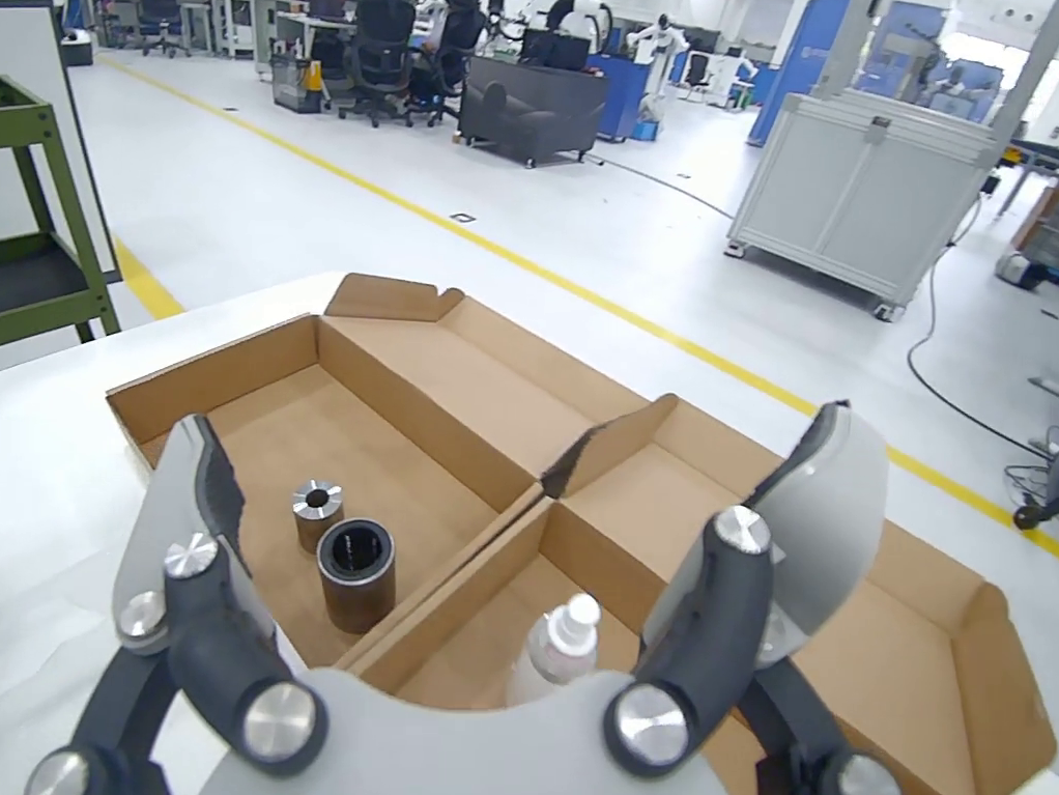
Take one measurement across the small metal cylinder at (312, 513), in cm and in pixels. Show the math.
Physical span ≈ 4.6 cm
Endpoints: (297, 533), (335, 485)
Span in pixels = sqrt((335 - 297)^2 + (533 - 485)^2) = 61 px
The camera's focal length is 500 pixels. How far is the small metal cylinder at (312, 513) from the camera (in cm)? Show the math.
Depth = focal length * physical span / span in pixels = 500 * 4.6 / 61 = 37.7 cm
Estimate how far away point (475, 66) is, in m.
3.42
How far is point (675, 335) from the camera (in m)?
1.89
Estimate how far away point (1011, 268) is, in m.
2.89
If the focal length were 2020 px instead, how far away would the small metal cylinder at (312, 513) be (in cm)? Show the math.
Depth = focal length * physical span / span in pixels = 2020 * 4.6 / 61 = 152.3 cm
